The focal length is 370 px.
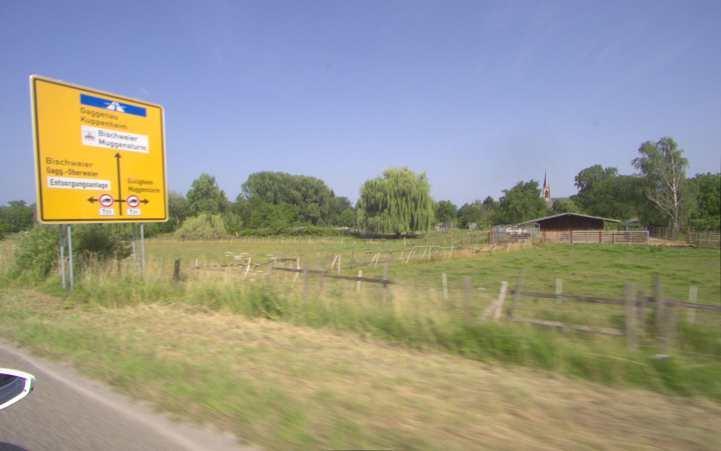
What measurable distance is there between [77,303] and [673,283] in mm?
25370

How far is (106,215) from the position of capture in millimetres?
9993

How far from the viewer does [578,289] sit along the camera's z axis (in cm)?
1761

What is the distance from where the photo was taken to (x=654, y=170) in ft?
175

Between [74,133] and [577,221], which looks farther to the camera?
[577,221]

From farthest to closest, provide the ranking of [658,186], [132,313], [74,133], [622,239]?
[658,186], [622,239], [74,133], [132,313]

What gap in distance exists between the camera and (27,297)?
358 inches

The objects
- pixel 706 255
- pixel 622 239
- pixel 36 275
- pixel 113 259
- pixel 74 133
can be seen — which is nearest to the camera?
pixel 74 133

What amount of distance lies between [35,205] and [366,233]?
70305 millimetres

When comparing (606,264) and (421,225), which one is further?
(421,225)

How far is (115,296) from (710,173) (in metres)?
95.6

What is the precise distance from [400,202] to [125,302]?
60643mm

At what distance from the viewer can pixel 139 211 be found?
10.7 metres

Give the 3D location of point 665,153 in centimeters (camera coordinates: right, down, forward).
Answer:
(4415, -1099, 5335)

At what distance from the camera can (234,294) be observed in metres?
8.47

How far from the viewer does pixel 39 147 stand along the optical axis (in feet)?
29.0

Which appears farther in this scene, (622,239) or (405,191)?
(405,191)

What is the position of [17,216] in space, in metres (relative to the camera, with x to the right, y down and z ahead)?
(-8.00, -0.36, 8.57)

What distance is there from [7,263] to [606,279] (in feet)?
93.2

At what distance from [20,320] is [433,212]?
7008 centimetres

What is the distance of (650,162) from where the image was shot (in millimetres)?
53637

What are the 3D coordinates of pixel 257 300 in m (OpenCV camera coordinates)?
(-2.29, 1.45, 8.15)

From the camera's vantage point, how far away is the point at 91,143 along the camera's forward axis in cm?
974
